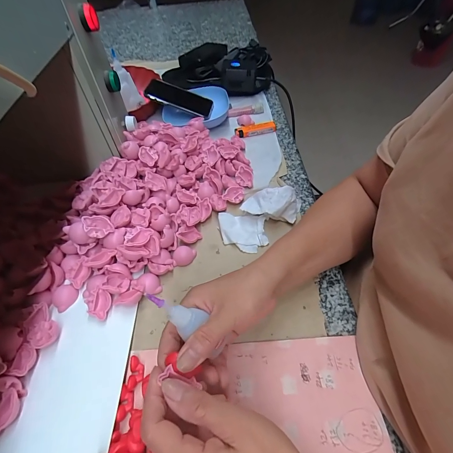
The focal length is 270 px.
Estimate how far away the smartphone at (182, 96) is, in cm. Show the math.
Edge pixels: (147, 86), (212, 111)
Actual size across the line of sight: about 14.8 cm
Apparent size = sqrt((212 - 147)^2 + (111 - 86)^2) = 70 px
Depth = focal length * actual size / apparent size = 270 * 14.8 / 70 = 57.1 cm
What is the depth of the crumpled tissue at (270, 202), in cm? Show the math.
Edge pixels: (245, 200), (298, 212)
Actual size across the line of sight: about 8.0 cm
Apparent size = sqrt((298 - 245)^2 + (212 - 200)^2) = 54 px
Depth = focal length * actual size / apparent size = 270 * 8.0 / 54 = 40.0 cm
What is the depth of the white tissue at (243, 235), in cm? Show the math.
Edge pixels: (220, 233), (265, 233)
Actual size across the line of sight: about 6.3 cm
Apparent size = 265 - 220 = 45 px
Depth = focal length * actual size / apparent size = 270 * 6.3 / 45 = 37.8 cm
